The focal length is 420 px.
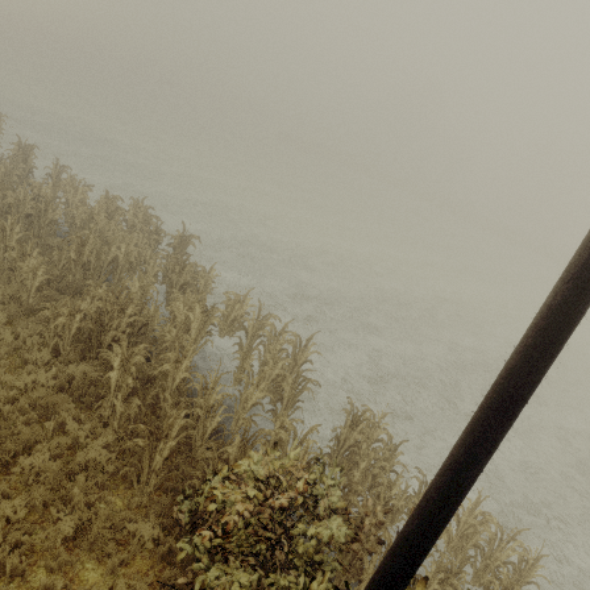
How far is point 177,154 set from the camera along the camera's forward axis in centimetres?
3357

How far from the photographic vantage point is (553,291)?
9.13 ft

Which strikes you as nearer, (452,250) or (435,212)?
(452,250)

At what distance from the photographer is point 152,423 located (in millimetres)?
8956

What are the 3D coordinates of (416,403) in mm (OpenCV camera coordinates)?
(3938, 3398, 13707)

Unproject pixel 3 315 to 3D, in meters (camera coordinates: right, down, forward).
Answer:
(-6.60, 0.39, 10.16)

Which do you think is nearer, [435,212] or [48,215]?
[48,215]

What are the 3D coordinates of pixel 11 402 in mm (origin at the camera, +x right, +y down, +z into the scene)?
(-5343, 1966, 8645)

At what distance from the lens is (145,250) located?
1394 cm

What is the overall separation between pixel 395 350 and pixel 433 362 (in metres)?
1.64

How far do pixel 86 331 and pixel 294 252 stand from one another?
1369 centimetres

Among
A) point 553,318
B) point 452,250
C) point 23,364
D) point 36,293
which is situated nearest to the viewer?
point 553,318

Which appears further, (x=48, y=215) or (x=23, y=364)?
(x=48, y=215)

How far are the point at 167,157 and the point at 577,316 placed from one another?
3272cm

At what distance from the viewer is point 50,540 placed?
22.2 ft

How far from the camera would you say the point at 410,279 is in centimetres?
2545

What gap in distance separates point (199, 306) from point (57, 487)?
4878mm

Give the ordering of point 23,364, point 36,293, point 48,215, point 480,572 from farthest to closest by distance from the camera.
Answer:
point 48,215
point 36,293
point 23,364
point 480,572

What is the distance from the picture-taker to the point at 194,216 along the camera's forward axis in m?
21.9

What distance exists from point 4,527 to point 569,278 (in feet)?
26.7
